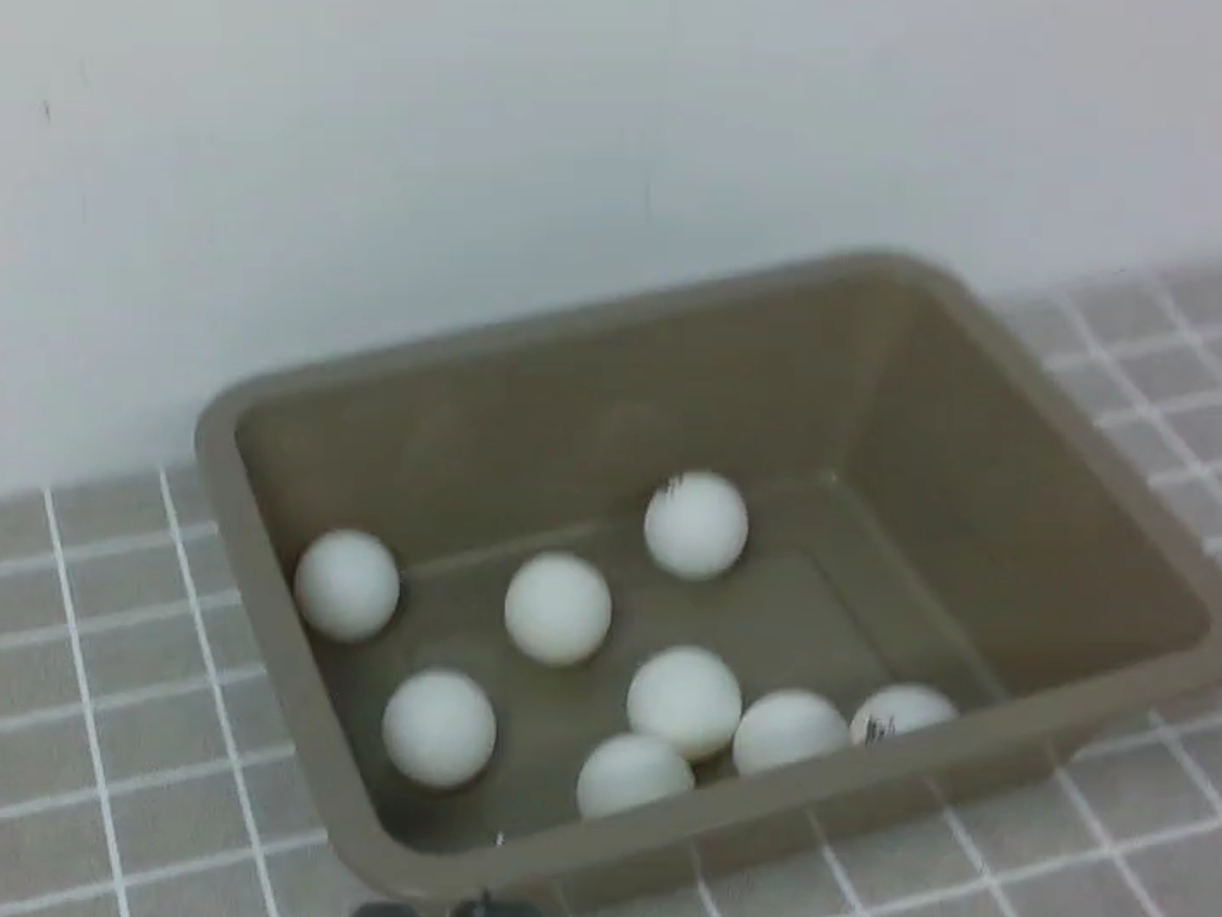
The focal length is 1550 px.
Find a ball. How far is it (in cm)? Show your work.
Position in the image: (679, 702)
Edges: (638, 671), (736, 727)
Span in the image = √((736 − 638)² + (727 − 671)²) = 113 px
Physical span ≈ 3.8 cm
Depth = focal length × physical span ÷ span in the image = 1550 × 3.8 ÷ 113 = 52.1 cm
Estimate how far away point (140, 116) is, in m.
0.533
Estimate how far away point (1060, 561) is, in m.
0.544
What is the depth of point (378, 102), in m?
0.556
